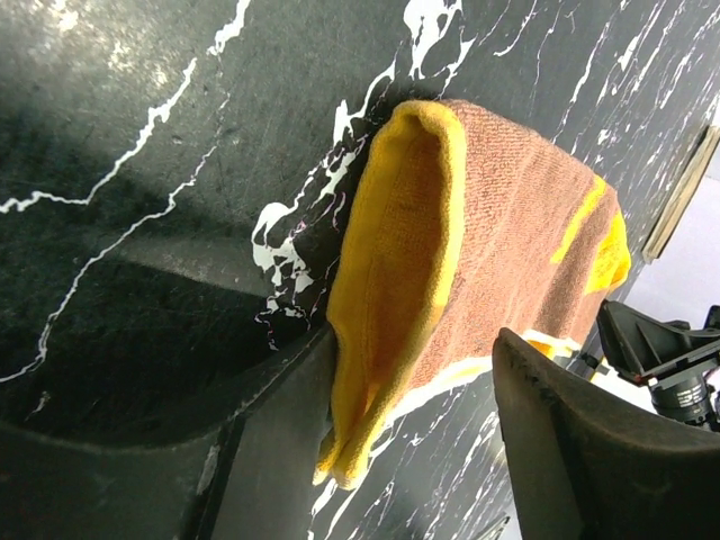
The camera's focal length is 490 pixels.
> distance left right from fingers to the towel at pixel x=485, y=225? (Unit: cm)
Right 2.9cm.
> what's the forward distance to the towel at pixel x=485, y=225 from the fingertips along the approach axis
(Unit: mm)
54mm.
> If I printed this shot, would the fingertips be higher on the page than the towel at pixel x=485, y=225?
No.
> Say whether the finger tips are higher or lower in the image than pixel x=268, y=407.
Higher.
